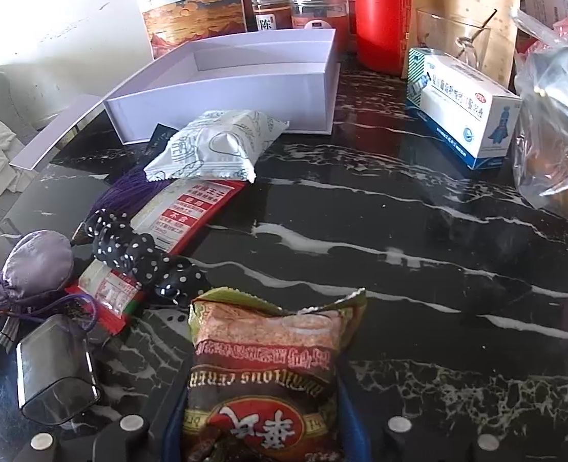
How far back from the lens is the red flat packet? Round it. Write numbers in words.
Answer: Twenty-one centimetres.
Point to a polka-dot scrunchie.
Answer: (147, 253)
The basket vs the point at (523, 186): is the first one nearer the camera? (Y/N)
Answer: No basket in this image.
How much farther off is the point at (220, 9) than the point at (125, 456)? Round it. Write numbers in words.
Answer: Thirty-four centimetres.
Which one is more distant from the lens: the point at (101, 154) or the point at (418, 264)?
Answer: The point at (101, 154).
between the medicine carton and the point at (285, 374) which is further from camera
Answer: The medicine carton.
